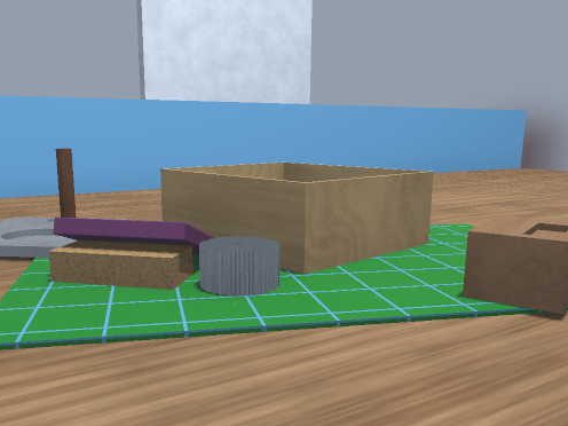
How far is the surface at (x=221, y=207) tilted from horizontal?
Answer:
Approximately 90°.
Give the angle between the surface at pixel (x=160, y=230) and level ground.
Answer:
Approximately 71°.
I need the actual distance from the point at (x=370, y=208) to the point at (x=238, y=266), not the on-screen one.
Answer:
Approximately 0.123 metres.
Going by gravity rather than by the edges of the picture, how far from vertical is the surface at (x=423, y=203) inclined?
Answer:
Approximately 0°.
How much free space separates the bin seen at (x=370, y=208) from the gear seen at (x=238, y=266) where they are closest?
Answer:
Approximately 0.022 metres.
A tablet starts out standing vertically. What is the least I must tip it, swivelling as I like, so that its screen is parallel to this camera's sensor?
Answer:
Approximately 9°.
